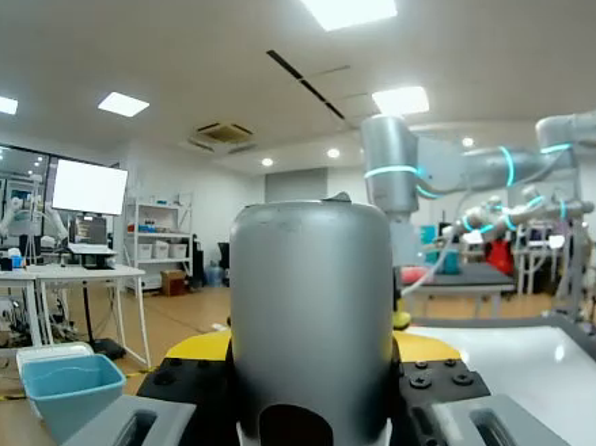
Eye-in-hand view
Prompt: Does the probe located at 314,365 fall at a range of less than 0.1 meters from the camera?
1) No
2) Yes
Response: 2)

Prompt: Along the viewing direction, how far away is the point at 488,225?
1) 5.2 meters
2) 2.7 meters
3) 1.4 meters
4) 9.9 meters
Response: 3)

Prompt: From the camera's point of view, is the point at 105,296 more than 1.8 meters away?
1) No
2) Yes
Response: 2)

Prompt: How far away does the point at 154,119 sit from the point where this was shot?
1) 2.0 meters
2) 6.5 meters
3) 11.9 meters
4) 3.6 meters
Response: 4)

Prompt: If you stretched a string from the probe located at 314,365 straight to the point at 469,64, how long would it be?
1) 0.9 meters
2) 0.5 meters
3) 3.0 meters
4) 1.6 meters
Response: 3)

